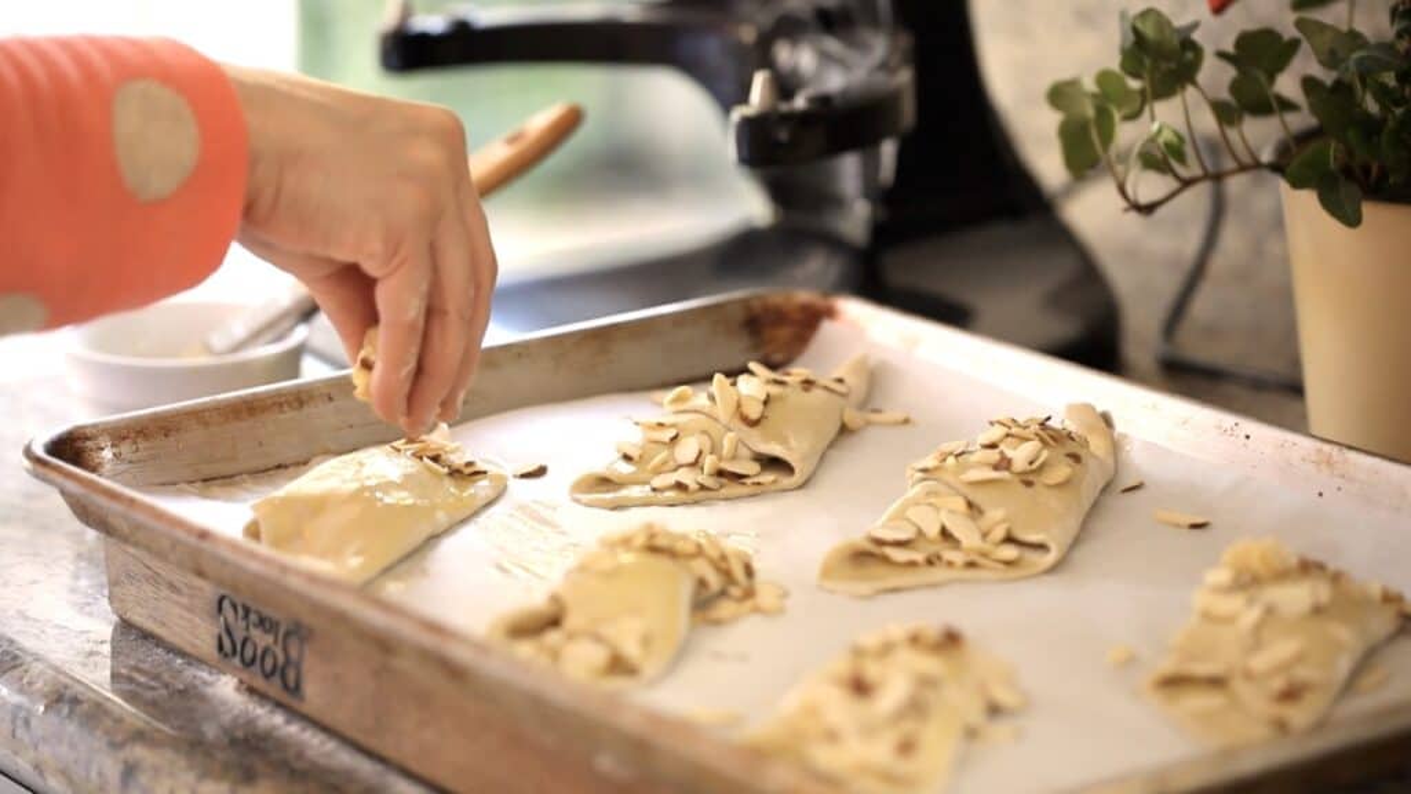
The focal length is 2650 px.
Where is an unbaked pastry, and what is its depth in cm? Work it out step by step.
Pixel: (732, 439)
Endpoints: (575, 498), (868, 388)
Size in the image = sqrt((868 - 575)^2 + (498 - 388)^2) = 313 px
Physical size ≈ 11.7 cm
Depth = focal length * physical size / size in the image = 2650 * 11.7 / 313 = 99.1 cm
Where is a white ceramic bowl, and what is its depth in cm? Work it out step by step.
Pixel: (167, 357)
Endpoints: (68, 363), (302, 349)
Size in the image = sqrt((302 - 68)^2 + (363 - 349)^2) = 234 px
Physical size ≈ 9.7 cm
Depth = focal length * physical size / size in the image = 2650 * 9.7 / 234 = 109.9 cm
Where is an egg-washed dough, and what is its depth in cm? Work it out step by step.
Pixel: (637, 607)
Endpoints: (495, 640), (753, 567)
Size in the image = sqrt((753 - 495)^2 + (640 - 567)^2) = 268 px
Physical size ≈ 8.5 cm
Depth = focal length * physical size / size in the image = 2650 * 8.5 / 268 = 84.0 cm
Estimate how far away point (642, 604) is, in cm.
84.1
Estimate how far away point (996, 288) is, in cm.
124.2
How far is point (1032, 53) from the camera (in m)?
1.387
